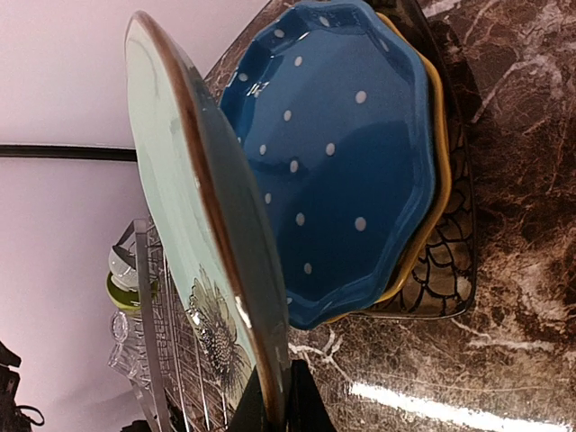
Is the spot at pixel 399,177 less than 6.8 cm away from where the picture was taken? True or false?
false
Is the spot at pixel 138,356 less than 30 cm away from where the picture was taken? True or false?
false
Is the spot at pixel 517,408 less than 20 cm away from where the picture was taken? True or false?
true
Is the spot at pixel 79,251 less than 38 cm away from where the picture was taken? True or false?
false
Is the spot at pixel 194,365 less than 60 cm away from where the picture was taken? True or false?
true
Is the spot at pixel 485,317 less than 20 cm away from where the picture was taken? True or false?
true
